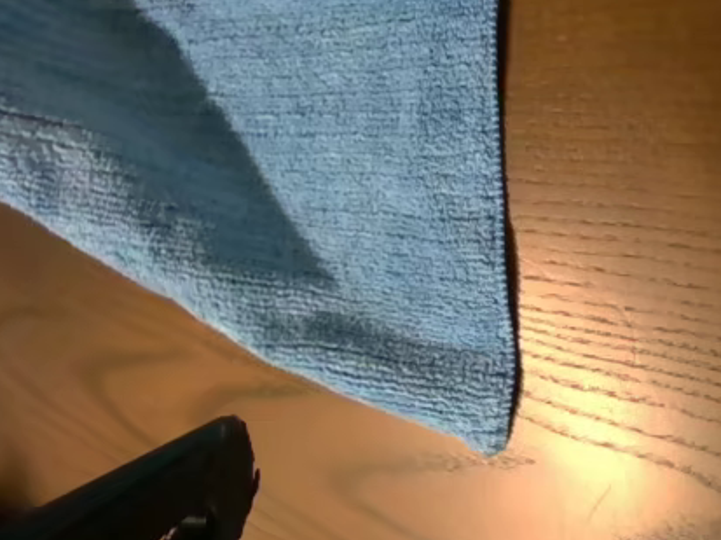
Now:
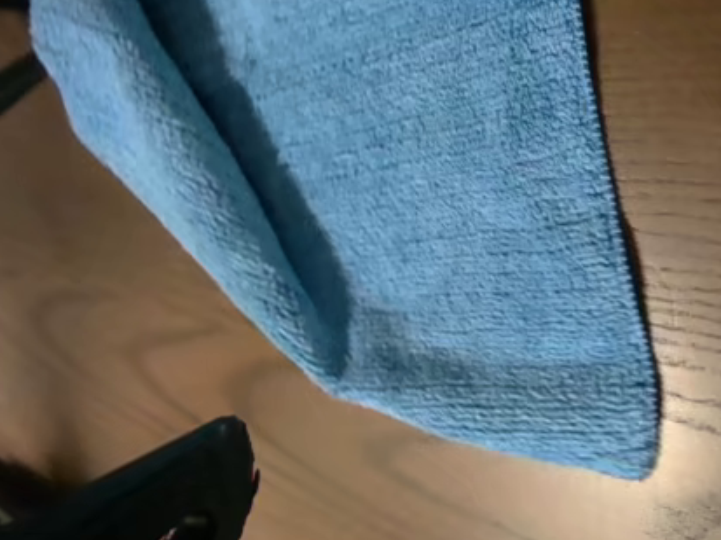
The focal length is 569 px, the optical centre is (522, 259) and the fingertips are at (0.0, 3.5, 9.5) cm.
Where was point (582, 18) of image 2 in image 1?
[496, 36]
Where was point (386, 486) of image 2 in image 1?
[350, 517]
